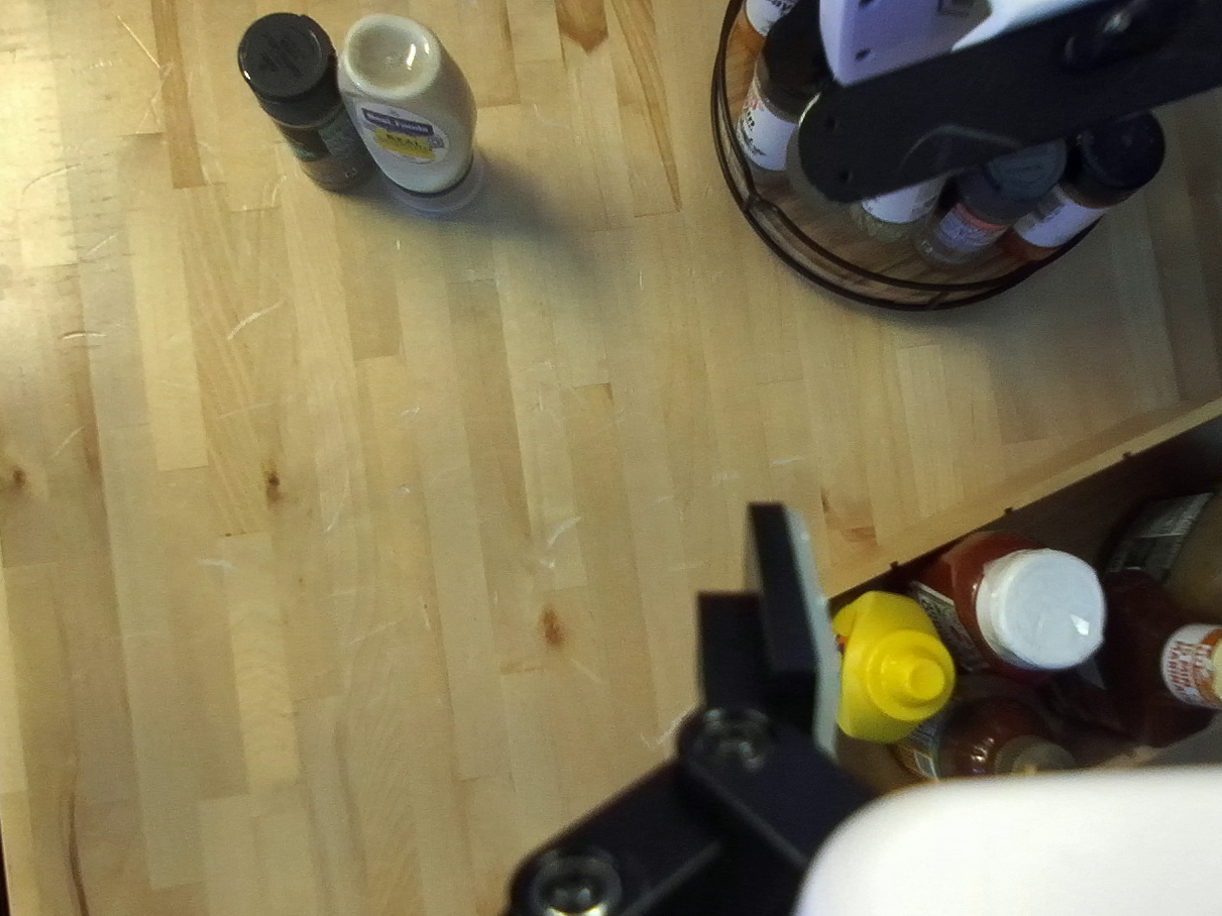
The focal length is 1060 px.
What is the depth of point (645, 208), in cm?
61.4
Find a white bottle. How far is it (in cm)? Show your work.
Position in the image: (404, 85)
Endpoints: (361, 137), (467, 83)
Size in pixels = √((467 - 361)² + (137 - 83)²) = 119 px
True size ≈ 5.8 cm
Depth = focal length × true size / size in pixels = 1060 × 5.8 / 119 = 51.7 cm
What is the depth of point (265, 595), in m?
0.583
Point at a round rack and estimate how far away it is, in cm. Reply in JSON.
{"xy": [875, 270], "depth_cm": 60.1}
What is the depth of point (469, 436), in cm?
59.7
